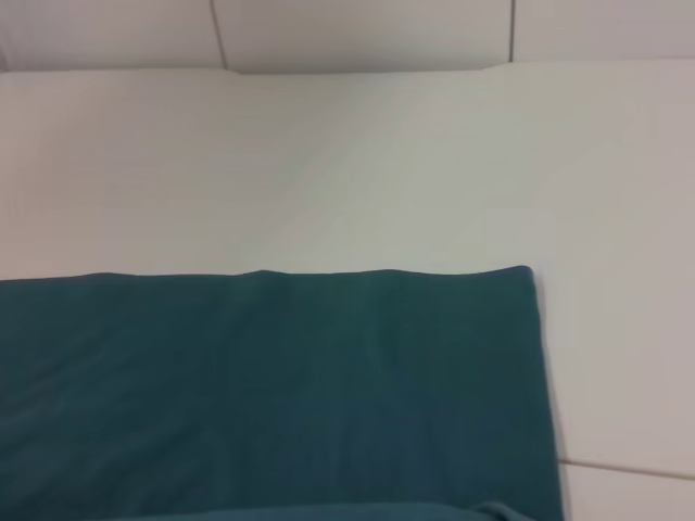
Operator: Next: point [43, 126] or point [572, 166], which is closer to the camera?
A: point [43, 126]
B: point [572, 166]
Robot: B
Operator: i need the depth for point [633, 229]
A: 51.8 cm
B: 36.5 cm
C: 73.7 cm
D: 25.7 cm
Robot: A
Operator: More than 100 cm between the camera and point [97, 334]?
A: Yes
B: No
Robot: B
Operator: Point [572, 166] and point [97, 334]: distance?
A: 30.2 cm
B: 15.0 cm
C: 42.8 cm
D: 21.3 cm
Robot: C
